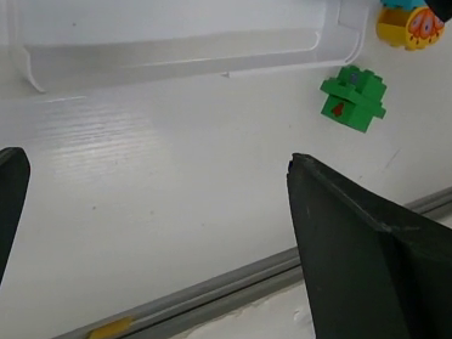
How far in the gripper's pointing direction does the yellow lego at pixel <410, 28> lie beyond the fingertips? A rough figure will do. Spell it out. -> ten inches
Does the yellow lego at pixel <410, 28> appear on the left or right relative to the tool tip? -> right
